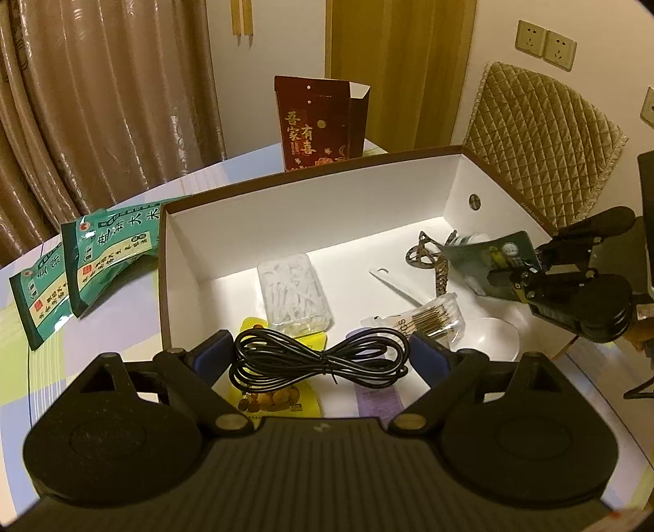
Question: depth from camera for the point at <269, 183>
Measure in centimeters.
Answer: 26.6 cm

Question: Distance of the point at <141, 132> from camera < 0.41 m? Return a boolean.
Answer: false

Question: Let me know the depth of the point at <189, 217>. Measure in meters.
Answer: 0.257 m

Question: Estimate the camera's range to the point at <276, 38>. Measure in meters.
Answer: 0.566 m

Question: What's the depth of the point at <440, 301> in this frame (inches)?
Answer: 10.5 in

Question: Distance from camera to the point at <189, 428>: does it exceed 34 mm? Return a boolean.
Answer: true

